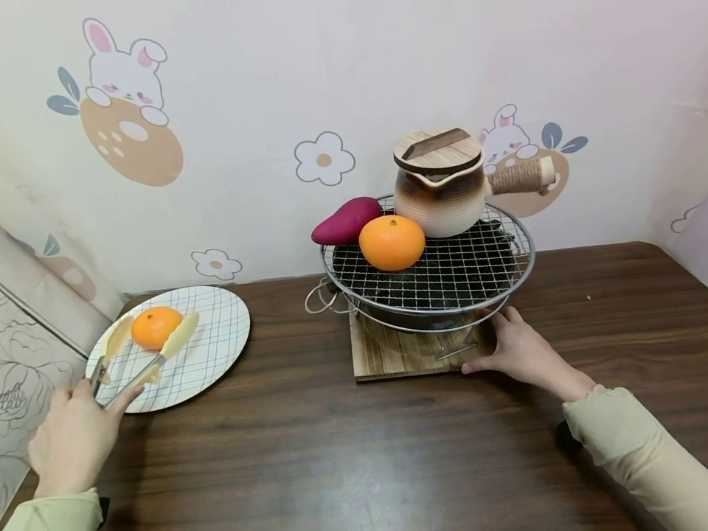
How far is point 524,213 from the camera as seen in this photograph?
57.3cm

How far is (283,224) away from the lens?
62.1cm

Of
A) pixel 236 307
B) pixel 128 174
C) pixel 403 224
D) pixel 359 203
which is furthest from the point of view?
pixel 236 307

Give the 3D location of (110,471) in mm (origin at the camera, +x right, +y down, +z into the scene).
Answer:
(-300, 282, 425)

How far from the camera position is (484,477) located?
1.246ft

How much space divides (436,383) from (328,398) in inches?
5.85

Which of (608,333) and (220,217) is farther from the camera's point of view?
(220,217)

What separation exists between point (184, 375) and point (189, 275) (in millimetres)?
220

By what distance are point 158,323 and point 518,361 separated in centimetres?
50.4

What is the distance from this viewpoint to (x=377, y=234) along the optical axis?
386 millimetres

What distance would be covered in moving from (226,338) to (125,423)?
0.17m

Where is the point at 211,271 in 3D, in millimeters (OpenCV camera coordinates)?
(-263, 11, 635)

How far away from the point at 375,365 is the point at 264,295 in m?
0.27

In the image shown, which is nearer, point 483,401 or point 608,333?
point 483,401

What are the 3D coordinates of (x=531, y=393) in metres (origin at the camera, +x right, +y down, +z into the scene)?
(0.231, 0.185, 0.445)

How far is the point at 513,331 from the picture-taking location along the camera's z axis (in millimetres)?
429

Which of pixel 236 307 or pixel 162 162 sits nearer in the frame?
pixel 162 162

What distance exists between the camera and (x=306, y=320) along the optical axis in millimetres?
577

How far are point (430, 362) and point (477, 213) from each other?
225 mm

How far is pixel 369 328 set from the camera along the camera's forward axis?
0.52 m

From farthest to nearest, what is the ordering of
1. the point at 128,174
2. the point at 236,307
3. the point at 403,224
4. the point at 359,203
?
the point at 236,307
the point at 128,174
the point at 359,203
the point at 403,224

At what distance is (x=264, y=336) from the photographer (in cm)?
56.2

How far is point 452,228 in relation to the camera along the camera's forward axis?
1.386ft
